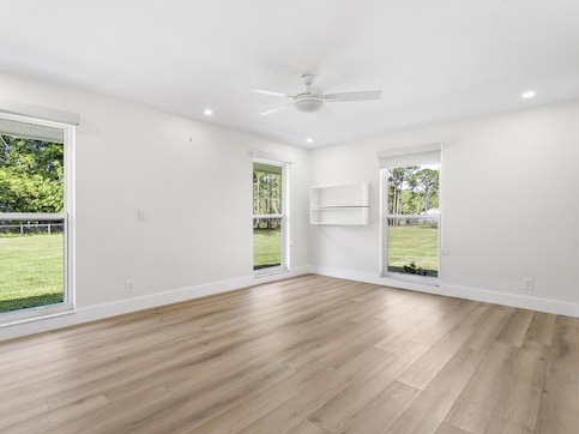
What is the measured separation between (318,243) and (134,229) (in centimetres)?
360

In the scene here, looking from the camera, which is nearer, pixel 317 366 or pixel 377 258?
pixel 317 366

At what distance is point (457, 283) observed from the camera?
4675 mm

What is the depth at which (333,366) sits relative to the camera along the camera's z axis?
8.15 feet

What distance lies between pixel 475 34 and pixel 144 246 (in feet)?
13.0

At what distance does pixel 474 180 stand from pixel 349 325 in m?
2.80

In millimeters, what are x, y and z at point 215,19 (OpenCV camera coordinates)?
(-540, -1412, 2175)

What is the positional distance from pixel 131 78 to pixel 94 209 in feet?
4.94

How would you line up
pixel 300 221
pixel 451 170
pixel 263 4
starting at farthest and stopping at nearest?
pixel 300 221, pixel 451 170, pixel 263 4

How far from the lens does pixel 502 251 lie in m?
4.32

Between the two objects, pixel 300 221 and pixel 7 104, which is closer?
pixel 7 104

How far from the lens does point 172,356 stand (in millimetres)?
2570

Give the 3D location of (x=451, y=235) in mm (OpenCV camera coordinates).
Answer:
(2347, 271, 4721)

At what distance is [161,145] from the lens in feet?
13.1

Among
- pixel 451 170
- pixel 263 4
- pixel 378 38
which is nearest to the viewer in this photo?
pixel 263 4

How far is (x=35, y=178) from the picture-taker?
3087 mm

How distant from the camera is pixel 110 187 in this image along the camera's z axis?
354cm

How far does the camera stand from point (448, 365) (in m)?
2.55

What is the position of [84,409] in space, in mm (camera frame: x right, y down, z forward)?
(-1276, 1193, 1840)

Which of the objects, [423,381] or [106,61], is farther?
[106,61]

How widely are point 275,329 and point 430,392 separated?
155cm

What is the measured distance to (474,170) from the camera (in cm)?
453

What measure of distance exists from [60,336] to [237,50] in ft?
10.5
